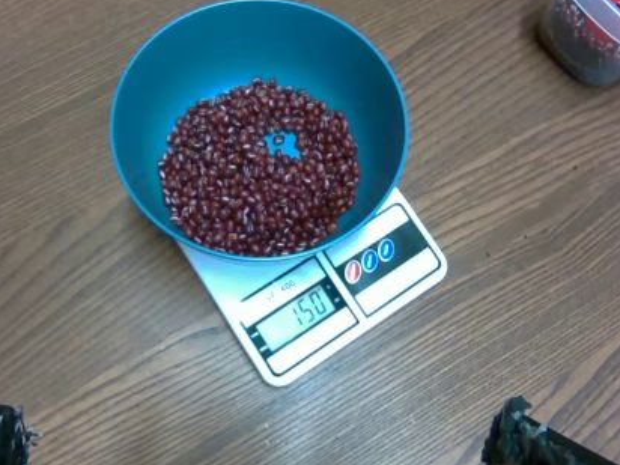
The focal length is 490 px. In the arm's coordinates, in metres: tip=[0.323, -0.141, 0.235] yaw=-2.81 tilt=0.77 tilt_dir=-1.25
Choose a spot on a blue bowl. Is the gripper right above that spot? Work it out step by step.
Blue bowl: at (247, 39)
Going straight down, the gripper lands at: (253, 425)
Error right in the image: about -0.009 m
Error up in the image: about 0.241 m
Image right, in the arm's axes = (cos(yaw), sin(yaw)) = (cos(-2.81), sin(-2.81)) = (-0.946, -0.326)
Image up, in the arm's axes = (-sin(yaw), cos(yaw)) = (0.326, -0.946)
Move = error right * image right + error up * image up = -0.009 * (-0.946, -0.326) + 0.241 * (0.326, -0.946) = (0.087, -0.225) m
New position = tip + move = (0.323, -0.141) + (0.087, -0.225) = (0.410, -0.366) m
Length of the move = sqrt(0.087^2 + (-0.225)^2) = 0.241 m
Lined up (within 0.02 m)? 0.241 >= 0.02, so no
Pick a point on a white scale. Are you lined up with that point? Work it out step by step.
White scale: at (300, 306)
Going straight down, the gripper lands at: (253, 425)
Error right in the image: about 0.030 m
Error up in the image: about 0.078 m
Image right, in the arm's axes = (cos(yaw), sin(yaw)) = (cos(-2.81), sin(-2.81)) = (-0.946, -0.326)
Image up, in the arm's axes = (-sin(yaw), cos(yaw)) = (0.326, -0.946)
Move = error right * image right + error up * image up = 0.030 * (-0.946, -0.326) + 0.078 * (0.326, -0.946) = (-0.003, -0.084) m
New position = tip + move = (0.323, -0.141) + (-0.003, -0.084) = (0.320, -0.225) m
Length of the move = sqrt((-0.003)^2 + (-0.084)^2) = 0.084 m
Lined up (within 0.02 m)? 0.084 >= 0.02, so no
